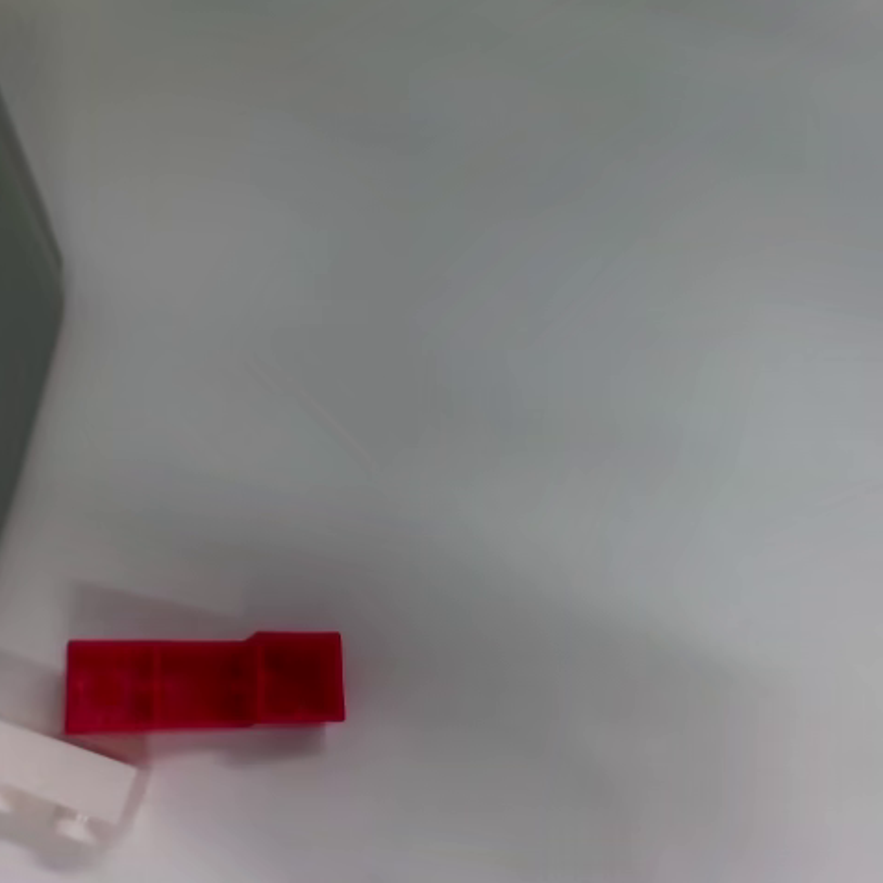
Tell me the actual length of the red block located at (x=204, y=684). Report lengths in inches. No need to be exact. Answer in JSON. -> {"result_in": 2}
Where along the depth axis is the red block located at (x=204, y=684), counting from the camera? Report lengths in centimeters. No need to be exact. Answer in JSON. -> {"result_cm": 20}
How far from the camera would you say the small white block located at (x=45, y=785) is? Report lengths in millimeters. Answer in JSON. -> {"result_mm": 185}
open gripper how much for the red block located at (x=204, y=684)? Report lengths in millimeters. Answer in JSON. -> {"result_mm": 15}
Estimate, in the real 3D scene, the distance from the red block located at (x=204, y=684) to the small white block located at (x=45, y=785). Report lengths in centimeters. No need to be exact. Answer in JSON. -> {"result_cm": 3}
